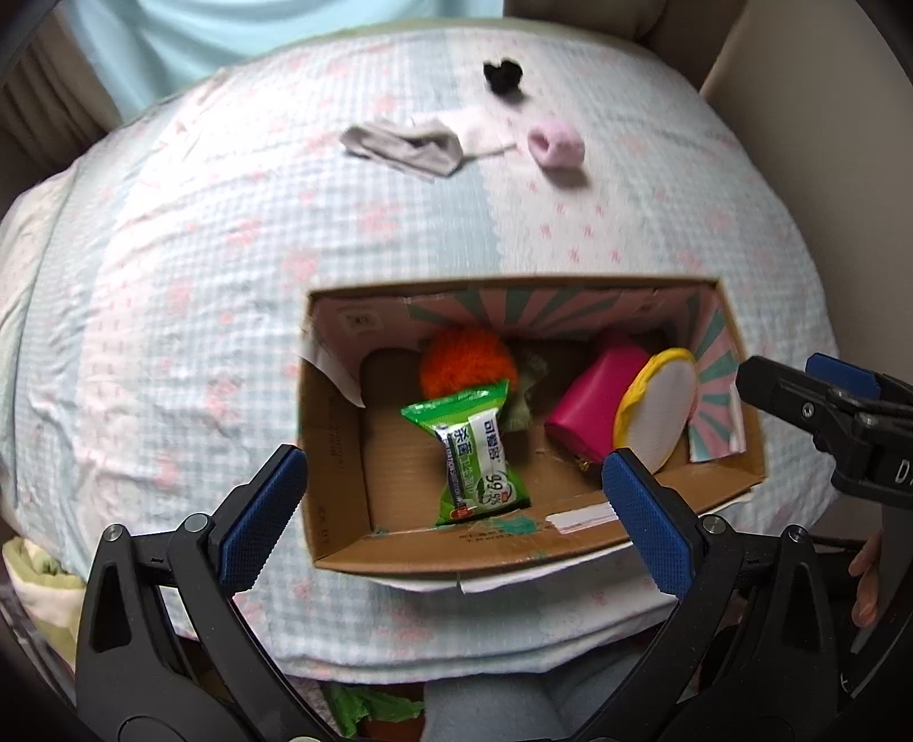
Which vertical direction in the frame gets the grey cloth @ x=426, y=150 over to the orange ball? down
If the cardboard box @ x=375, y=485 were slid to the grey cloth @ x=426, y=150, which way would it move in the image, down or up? up
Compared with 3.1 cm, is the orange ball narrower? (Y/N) N
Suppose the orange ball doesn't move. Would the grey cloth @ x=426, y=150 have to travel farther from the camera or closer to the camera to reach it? closer
